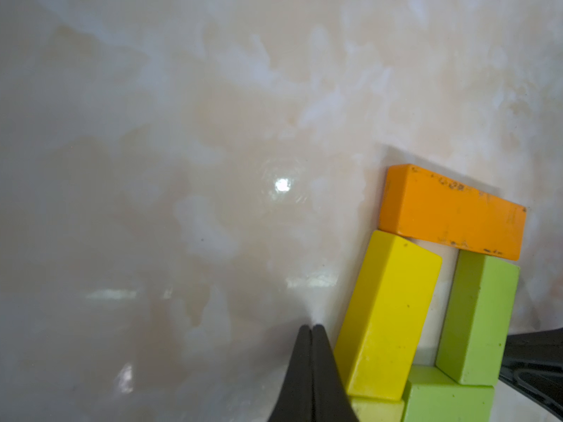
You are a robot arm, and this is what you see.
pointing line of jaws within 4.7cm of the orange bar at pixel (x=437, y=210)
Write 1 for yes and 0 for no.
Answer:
0
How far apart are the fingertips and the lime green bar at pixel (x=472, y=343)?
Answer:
8.1cm
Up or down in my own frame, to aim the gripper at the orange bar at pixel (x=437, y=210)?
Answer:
up
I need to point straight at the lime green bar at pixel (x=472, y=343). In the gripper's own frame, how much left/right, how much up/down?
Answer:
right: 7.7cm, then down: 2.0cm
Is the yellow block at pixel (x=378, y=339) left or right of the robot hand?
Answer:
right
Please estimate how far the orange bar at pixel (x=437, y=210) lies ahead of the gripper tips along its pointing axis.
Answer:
2.9cm
